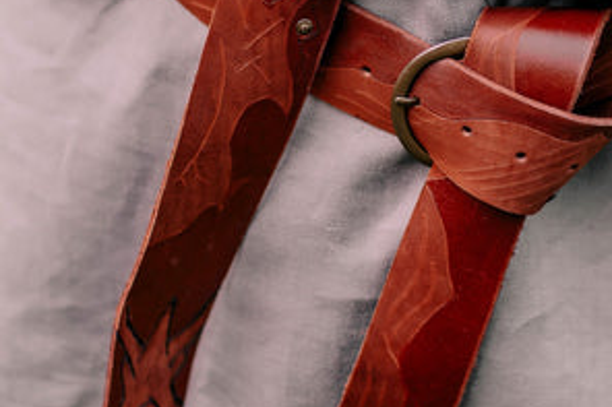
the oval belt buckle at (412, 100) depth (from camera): 812 mm
